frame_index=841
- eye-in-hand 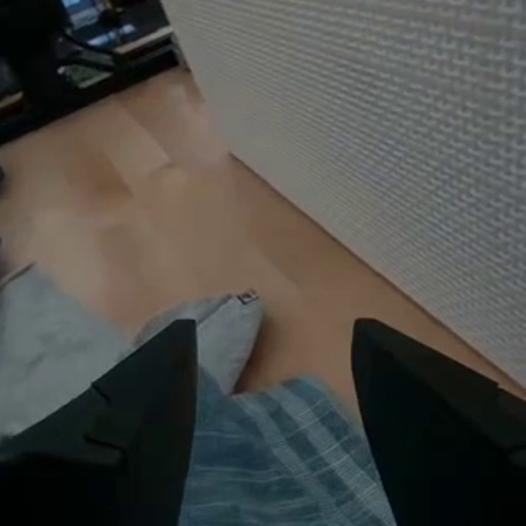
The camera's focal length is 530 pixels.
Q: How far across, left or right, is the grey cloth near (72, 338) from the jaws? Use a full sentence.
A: Measured left/right from the fingertips, the grey cloth near (72, 338) sits 9.5 centimetres left.
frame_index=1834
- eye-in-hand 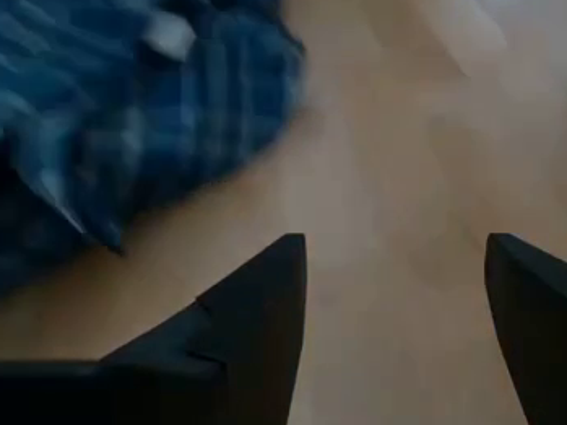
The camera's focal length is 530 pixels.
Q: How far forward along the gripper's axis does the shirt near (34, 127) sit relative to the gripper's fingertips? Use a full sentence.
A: Moving straight along its axis, the tool tip reaches the level of the shirt near (34, 127) after 11.5 centimetres.
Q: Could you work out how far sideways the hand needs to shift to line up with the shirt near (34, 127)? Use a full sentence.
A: In the left-right direction, the shirt near (34, 127) is displaced from the claw by 14.0 centimetres left.
